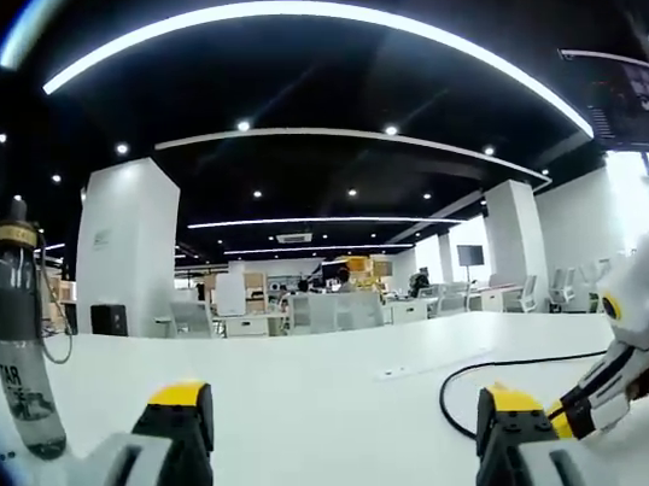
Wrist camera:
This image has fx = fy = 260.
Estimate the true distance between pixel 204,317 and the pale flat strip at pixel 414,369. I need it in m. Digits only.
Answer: 2.18
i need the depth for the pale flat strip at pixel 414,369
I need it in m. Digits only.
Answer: 0.41
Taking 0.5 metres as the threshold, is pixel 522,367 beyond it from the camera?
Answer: No.
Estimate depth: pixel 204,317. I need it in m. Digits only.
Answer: 2.11
